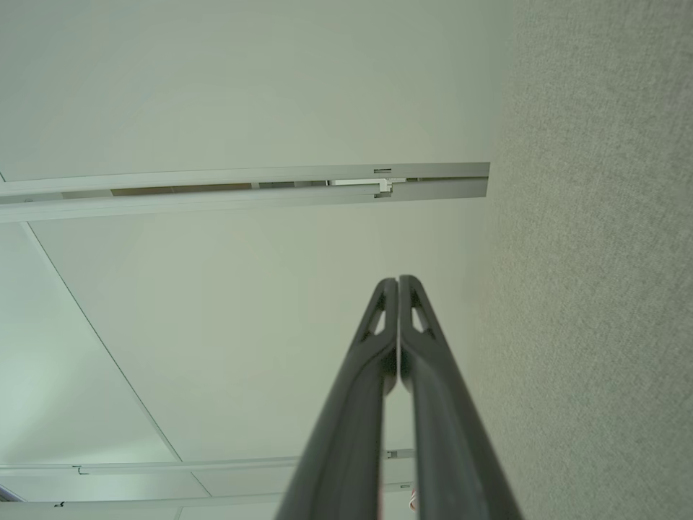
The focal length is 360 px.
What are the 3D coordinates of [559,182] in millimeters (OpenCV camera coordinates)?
(147, -54, 230)

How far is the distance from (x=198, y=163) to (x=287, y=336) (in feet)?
1.593

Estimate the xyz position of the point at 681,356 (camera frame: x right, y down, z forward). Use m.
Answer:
(0.148, 0.043, 0.140)

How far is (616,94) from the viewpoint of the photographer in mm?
170

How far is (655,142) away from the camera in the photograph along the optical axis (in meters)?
0.147

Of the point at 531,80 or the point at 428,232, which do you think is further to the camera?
the point at 428,232

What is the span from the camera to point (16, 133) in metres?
0.721

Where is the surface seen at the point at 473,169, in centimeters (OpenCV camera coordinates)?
(26.3, -18.8, 71.4)

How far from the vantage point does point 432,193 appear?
2.449 feet

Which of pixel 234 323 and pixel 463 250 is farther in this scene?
pixel 234 323

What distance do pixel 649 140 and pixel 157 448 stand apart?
1542 millimetres

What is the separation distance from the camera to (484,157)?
0.694m

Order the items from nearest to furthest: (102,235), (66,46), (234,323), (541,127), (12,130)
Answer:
(541,127) → (66,46) → (12,130) → (102,235) → (234,323)

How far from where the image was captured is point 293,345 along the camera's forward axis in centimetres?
100.3

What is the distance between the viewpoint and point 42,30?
24.29 inches

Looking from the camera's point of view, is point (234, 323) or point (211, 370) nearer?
point (234, 323)

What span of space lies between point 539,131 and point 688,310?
0.171 meters

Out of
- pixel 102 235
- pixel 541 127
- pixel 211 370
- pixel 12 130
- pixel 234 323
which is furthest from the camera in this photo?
pixel 211 370

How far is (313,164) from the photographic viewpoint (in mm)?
730

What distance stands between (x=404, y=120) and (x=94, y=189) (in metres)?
0.631

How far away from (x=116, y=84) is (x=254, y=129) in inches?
9.58

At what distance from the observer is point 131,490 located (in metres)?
1.426

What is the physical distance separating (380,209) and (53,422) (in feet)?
4.149
